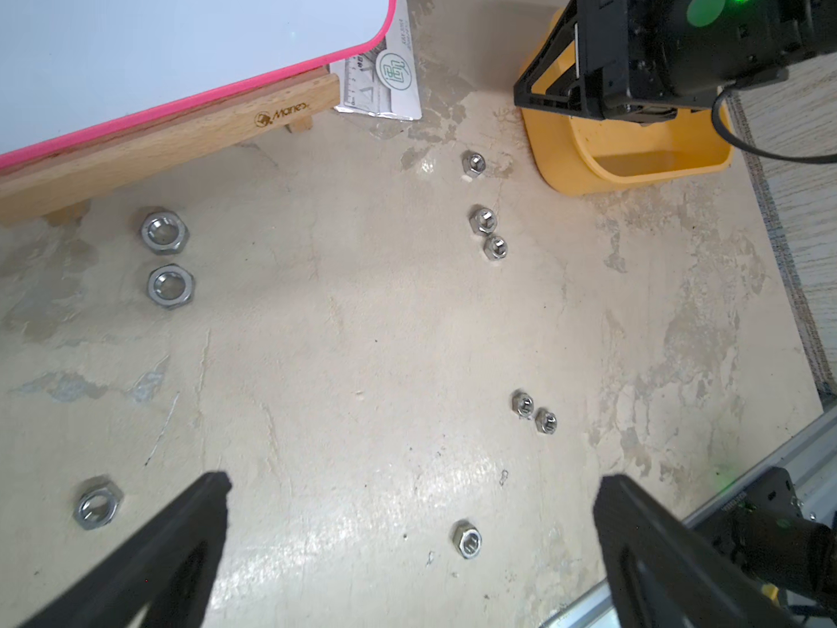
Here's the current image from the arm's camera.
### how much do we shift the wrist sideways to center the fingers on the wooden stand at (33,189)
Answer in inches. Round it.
left by 7 inches

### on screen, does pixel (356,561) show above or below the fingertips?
below

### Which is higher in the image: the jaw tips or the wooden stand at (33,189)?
the wooden stand at (33,189)

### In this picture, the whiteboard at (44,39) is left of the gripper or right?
left

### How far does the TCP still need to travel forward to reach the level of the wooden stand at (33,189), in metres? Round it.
0.11 metres

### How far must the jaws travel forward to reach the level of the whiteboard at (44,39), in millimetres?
124 millimetres

